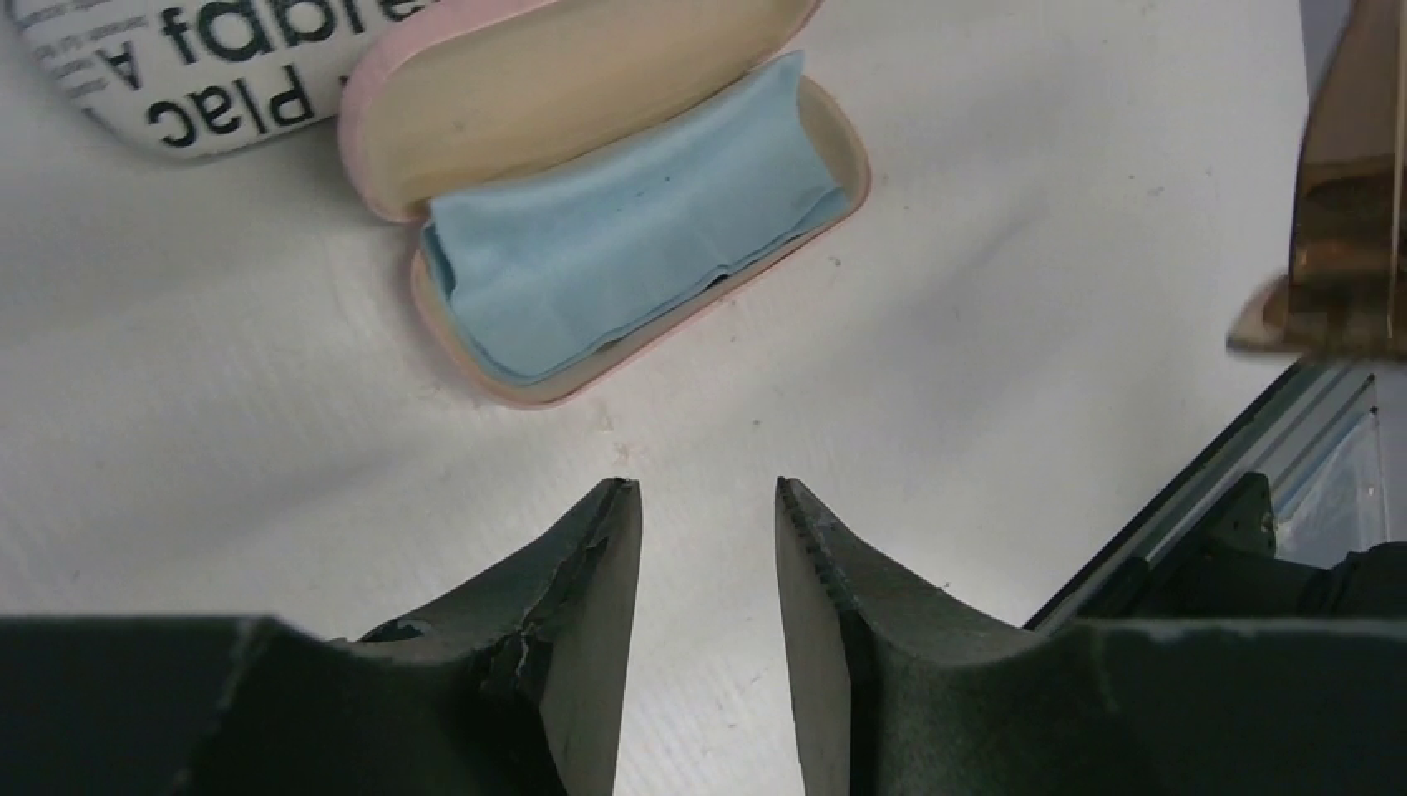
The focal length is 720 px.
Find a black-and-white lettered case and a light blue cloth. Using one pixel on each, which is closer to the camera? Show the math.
Black-and-white lettered case: at (199, 67), depth ≈ 14.6 cm
Light blue cloth: at (631, 249), depth ≈ 22.5 cm
Depths: 14.6 < 22.5
Closer: black-and-white lettered case
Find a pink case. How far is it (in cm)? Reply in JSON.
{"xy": [498, 100], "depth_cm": 17.6}
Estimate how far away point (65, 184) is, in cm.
15.9
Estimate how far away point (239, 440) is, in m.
0.18
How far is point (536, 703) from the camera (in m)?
0.06
